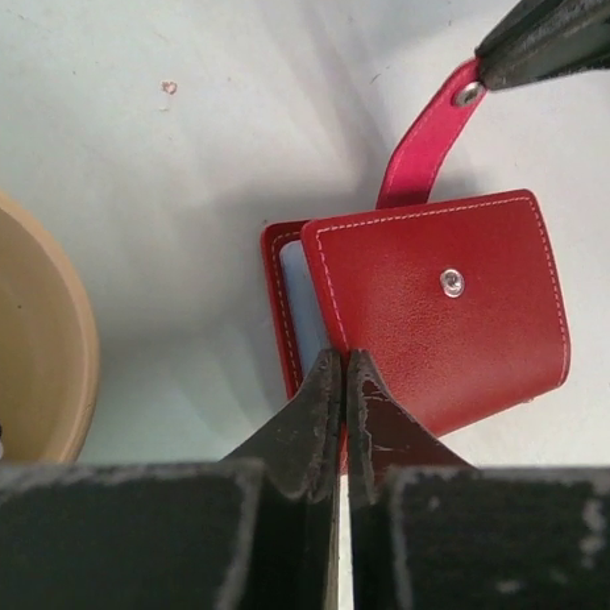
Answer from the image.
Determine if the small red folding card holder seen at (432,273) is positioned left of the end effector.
no
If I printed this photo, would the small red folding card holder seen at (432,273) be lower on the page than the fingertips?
No.
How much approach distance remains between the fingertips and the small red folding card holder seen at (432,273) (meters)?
The small red folding card holder seen at (432,273): 0.031 m.
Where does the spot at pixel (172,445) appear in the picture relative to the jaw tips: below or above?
The spot at pixel (172,445) appears below the jaw tips in the picture.
